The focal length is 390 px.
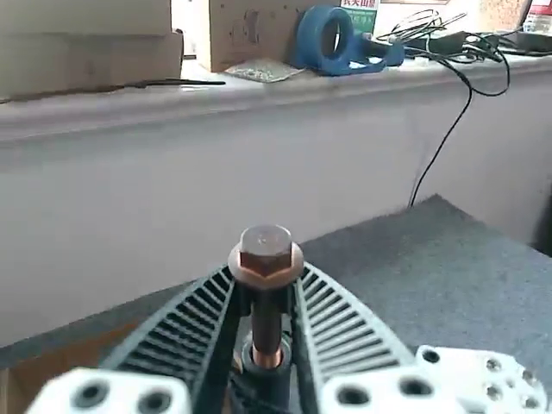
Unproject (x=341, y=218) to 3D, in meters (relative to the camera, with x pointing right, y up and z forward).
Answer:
(0.105, -0.020, 0.627)

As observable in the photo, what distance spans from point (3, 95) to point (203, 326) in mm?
302

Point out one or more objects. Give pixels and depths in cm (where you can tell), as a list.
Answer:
- long white ledge (259, 94): 41.8 cm
- blue plastic ring (331, 40)

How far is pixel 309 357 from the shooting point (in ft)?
0.28

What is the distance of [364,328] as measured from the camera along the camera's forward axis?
0.293 ft

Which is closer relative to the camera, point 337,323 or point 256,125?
point 337,323

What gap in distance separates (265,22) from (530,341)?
0.48 m

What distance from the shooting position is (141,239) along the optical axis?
18.02 inches

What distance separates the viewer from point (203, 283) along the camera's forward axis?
0.359ft

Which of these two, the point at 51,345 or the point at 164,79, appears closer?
the point at 164,79

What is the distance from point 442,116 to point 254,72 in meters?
0.36

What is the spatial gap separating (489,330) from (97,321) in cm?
46.7

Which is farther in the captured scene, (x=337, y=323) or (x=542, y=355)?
(x=542, y=355)

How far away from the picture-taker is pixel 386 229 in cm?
65.0

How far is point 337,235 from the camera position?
24.98 inches

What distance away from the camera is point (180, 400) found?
0.228ft

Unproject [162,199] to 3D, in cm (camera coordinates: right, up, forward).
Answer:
(-13.1, 0.8, 44.8)

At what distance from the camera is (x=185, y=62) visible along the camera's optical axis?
49.0cm
